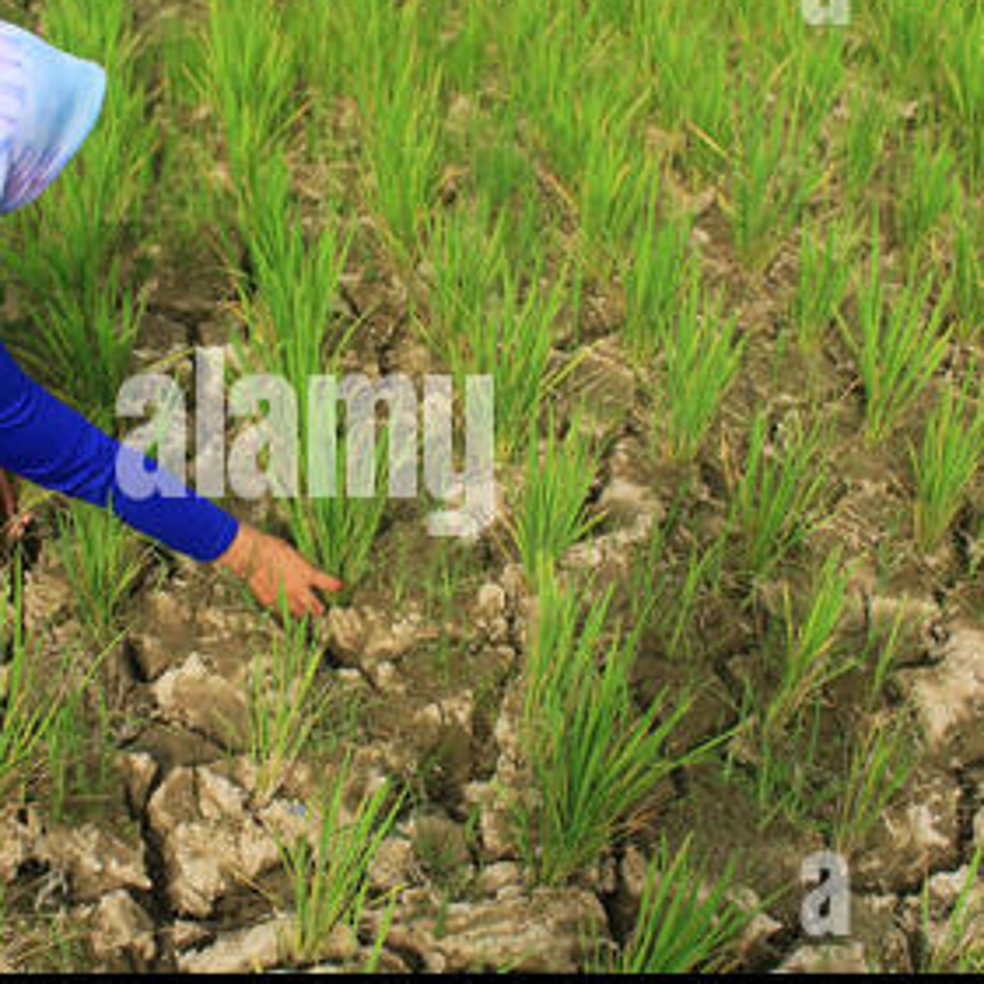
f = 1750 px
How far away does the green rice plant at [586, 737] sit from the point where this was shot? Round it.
7 ft
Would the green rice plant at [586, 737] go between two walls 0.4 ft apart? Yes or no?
No
